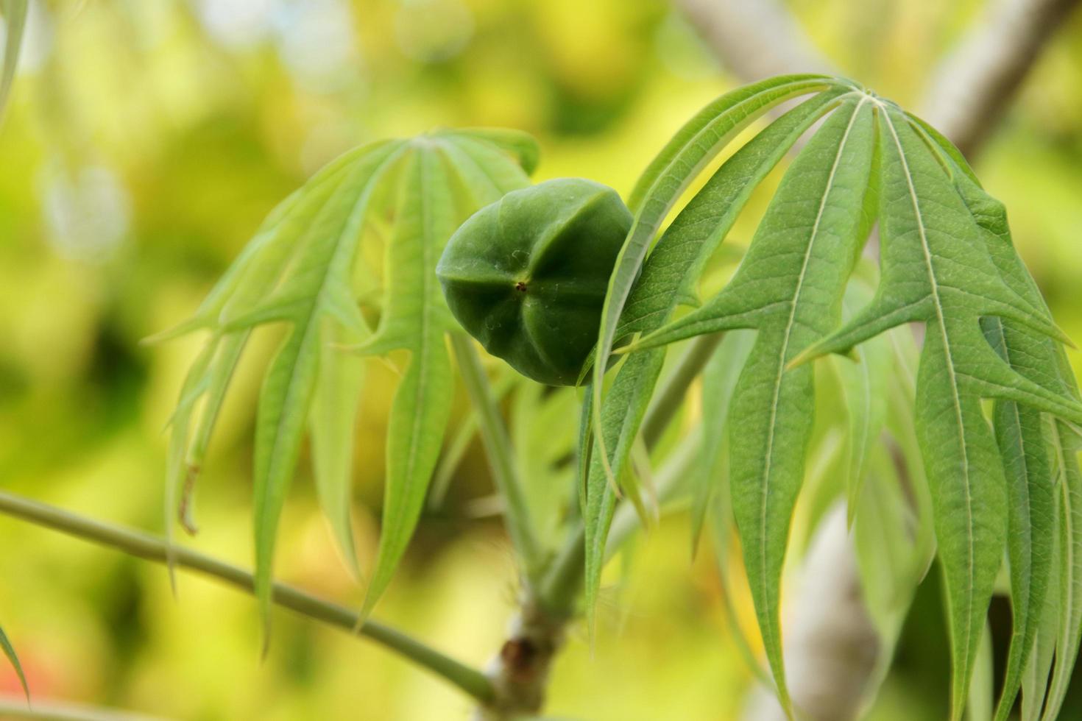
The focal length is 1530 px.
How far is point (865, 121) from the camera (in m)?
0.23
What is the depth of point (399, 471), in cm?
25.6
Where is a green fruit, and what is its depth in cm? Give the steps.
Pixel: (538, 274)
Opposite edges: (503, 358), (577, 179)
Size in pixels = √((577 − 503)² + (358 − 179)²) = 194 px
Real size ≈ 3.0 cm
Distance from the camera = focal length × real size ÷ size in pixels = 1530 × 3.0 ÷ 194 = 23.7 cm
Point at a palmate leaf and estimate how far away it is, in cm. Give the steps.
Pixel: (787, 325)
Opposite edges: (779, 697), (849, 101)
Size in pixels = √((849 − 779)² + (697 − 101)²) = 600 px
Real size ≈ 8.1 cm
Distance from the camera = focal length × real size ÷ size in pixels = 1530 × 8.1 ÷ 600 = 20.7 cm
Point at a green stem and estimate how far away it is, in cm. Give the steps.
Pixel: (497, 454)
Opposite edges: (461, 333), (534, 580)
Size in pixels = √((534 − 461)² + (580 − 333)²) = 258 px
Real size ≈ 5.1 cm
Distance from the camera = focal length × real size ÷ size in pixels = 1530 × 5.1 ÷ 258 = 30.2 cm
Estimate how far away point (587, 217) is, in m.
0.23
